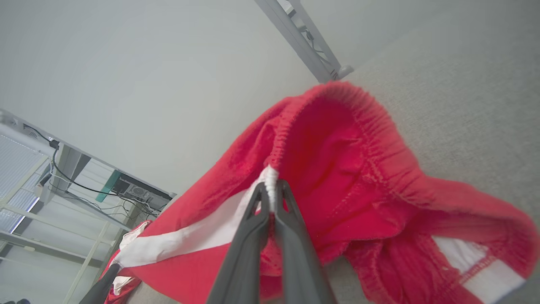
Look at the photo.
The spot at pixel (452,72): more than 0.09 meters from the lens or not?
Yes
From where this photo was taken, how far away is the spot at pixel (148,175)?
Depth: 0.984 meters.
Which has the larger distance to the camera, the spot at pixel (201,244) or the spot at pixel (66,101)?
The spot at pixel (66,101) is the farther one.
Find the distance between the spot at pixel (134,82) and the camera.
Looks like 0.625 meters.
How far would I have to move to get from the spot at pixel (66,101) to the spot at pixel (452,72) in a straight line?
Roughly 1.004 meters in a straight line.
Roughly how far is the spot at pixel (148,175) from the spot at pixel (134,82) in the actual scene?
0.510 meters or so.
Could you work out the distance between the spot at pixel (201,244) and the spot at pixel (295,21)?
About 0.507 meters.
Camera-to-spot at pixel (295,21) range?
Its depth is about 0.484 meters.
